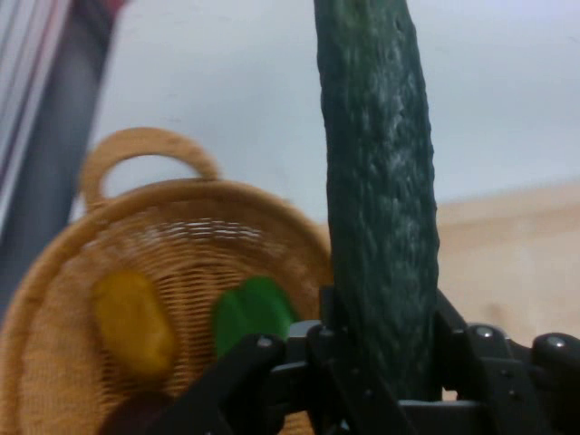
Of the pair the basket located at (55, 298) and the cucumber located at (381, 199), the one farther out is the basket.
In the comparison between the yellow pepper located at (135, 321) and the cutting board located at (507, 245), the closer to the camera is the yellow pepper.
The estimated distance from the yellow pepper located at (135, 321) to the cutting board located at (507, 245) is 12 in.
